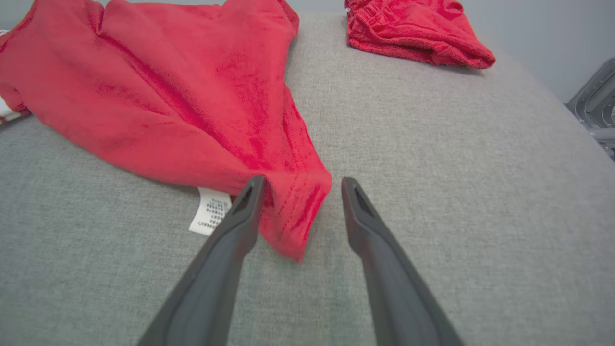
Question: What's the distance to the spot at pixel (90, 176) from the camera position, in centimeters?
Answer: approx. 14.9 cm

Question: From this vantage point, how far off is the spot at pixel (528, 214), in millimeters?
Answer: approx. 137 mm

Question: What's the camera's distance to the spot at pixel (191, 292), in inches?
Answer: approx. 2.4 in

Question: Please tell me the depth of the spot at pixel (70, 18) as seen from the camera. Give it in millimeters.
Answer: approx. 227 mm

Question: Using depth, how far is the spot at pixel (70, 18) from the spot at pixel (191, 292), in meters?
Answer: approx. 0.331 m

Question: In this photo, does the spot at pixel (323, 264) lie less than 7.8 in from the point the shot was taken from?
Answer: yes

